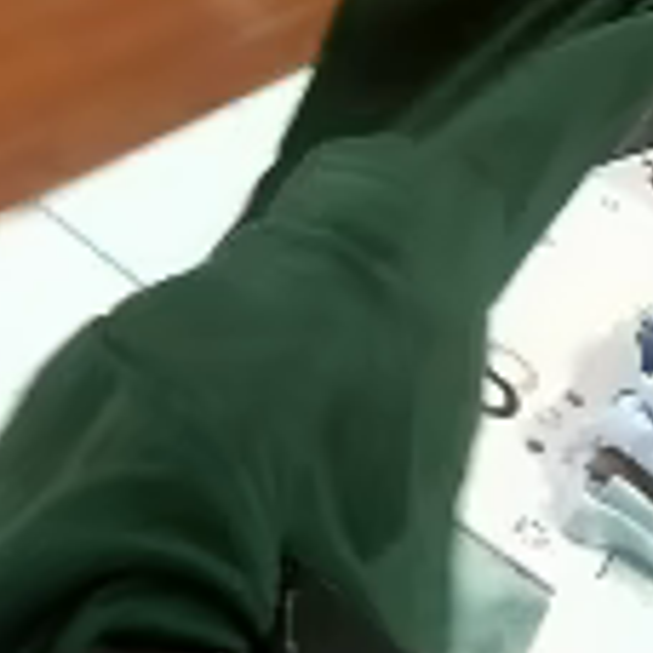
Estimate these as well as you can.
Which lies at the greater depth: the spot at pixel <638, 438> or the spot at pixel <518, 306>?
The spot at pixel <518, 306>.
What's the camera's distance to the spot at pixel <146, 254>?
106.0 cm.
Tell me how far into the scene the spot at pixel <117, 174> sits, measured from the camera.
112.6 cm.
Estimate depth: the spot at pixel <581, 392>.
116.5 cm.
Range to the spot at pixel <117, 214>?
108.3 cm.
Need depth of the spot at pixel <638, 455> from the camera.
106.3 cm.
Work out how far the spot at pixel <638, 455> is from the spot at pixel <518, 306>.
21.2 cm.
